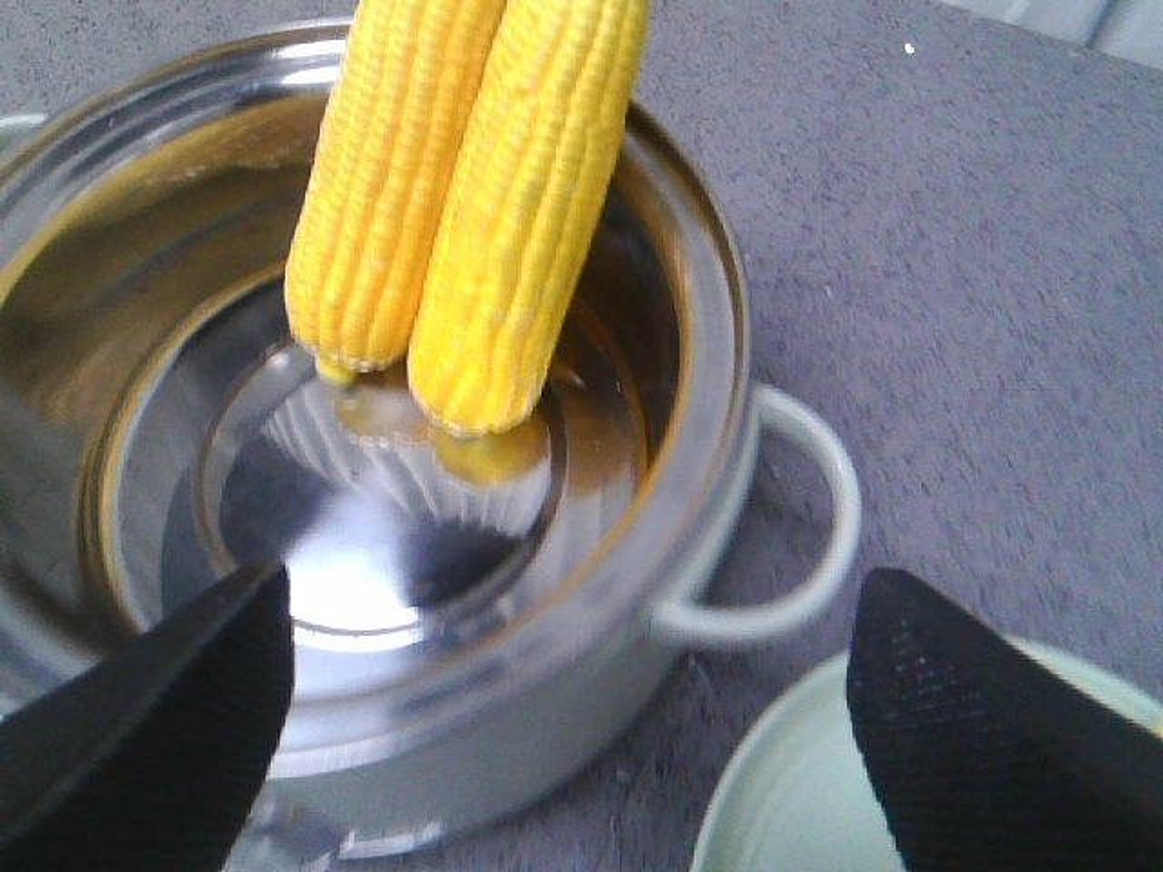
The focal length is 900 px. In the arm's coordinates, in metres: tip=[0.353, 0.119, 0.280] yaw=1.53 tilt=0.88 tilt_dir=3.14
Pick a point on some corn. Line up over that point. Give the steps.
Corn: pixel (547, 126)
Going straight down, the gripper lands at: (592, 799)
Error right in the picture: about -0.013 m
Error up in the picture: about 0.159 m
Picture right, in the arm's axes = (cos(yaw), sin(yaw)) = (cos(1.53), sin(1.53)) = (0.041, 0.999)
Picture up, in the arm's axes = (-sin(yaw), cos(yaw)) = (-0.999, 0.041)
Move = error right * picture right + error up * picture up = -0.013 * (0.041, 0.999) + 0.159 * (-0.999, 0.041) = (-0.159, -0.006) m
Goal = tip + move = (0.353, 0.119) + (-0.159, -0.006) = (0.194, 0.113) m
Length of the move = sqrt((-0.159)^2 + (-0.006)^2) = 0.159 m
Lined up already (within 0.02 m)? 0.159 >= 0.02, so no
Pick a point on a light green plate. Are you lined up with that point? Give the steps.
Light green plate: pixel (793, 803)
Going straight down, the gripper lands at: (592, 799)
Error right in the picture: about 0.066 m
Error up in the picture: about -0.001 m
Picture right, in the arm's axes = (cos(yaw), sin(yaw)) = (cos(1.53), sin(1.53)) = (0.041, 0.999)
Picture up, in the arm's axes = (-sin(yaw), cos(yaw)) = (-0.999, 0.041)
Move = error right * picture right + error up * picture up = 0.066 * (0.041, 0.999) + (-0.001) * (-0.999, 0.041) = (0.004, 0.066) m
Goal = tip + move = (0.353, 0.119) + (0.004, 0.066) = (0.357, 0.185) m
Length of the move = sqrt(0.004^2 + 0.066^2) = 0.066 m
Lined up (within 0.02 m)? 0.066 >= 0.02, so no
